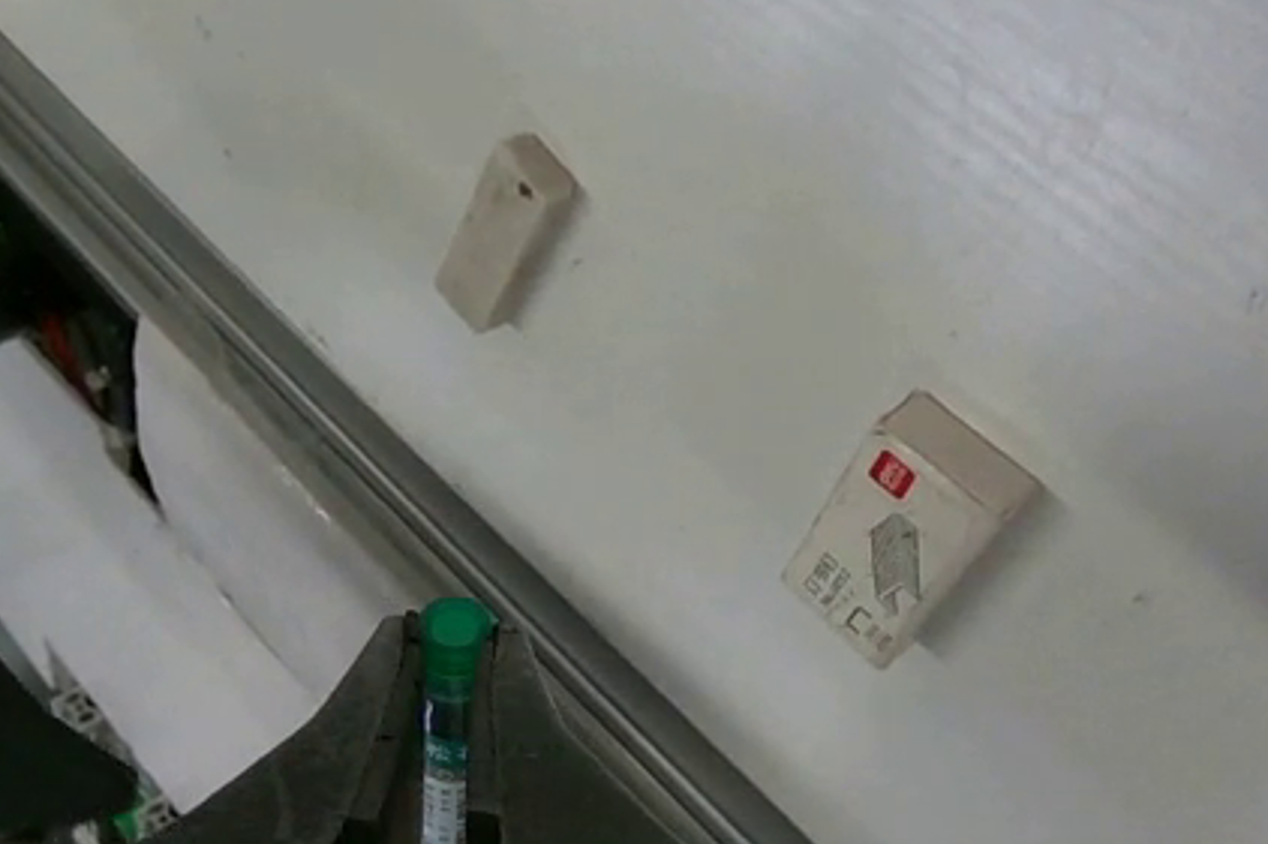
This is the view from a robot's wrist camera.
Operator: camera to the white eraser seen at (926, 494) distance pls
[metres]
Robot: about 0.226 metres
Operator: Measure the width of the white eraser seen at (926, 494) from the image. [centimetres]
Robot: about 2.9 centimetres
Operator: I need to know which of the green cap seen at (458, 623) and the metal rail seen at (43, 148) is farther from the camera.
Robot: the metal rail
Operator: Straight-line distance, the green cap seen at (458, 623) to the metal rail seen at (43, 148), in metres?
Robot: about 0.464 metres
